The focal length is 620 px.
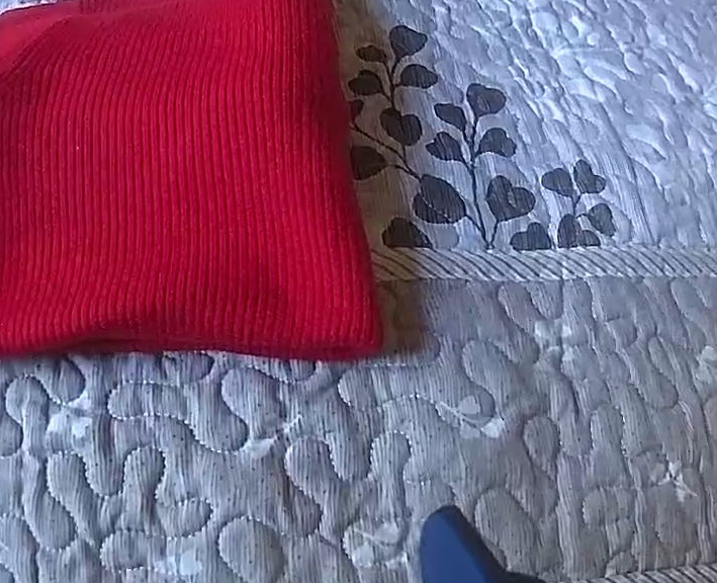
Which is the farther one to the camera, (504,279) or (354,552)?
(504,279)

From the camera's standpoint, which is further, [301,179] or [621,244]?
[621,244]

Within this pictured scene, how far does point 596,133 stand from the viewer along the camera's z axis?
1.102ft

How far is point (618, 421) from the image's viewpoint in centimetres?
25.8

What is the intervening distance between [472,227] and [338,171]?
0.076 metres

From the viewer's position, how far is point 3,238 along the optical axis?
255 millimetres

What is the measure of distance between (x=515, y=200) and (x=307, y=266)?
124mm

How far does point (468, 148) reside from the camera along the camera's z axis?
32.3cm

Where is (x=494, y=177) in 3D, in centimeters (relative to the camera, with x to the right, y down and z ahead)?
(7.3, -5.9, 31.8)

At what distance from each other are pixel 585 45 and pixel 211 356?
0.314 m

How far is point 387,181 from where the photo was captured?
0.307m

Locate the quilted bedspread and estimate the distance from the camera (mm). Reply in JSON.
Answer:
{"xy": [648, 337], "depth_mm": 279}

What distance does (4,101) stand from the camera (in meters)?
0.276

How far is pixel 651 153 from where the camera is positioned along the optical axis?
333 millimetres

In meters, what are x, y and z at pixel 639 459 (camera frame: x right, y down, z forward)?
(0.129, 0.068, 0.250)

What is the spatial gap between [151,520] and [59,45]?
26.0 cm

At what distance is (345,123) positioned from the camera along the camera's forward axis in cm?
28.2

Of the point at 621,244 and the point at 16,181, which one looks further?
the point at 621,244
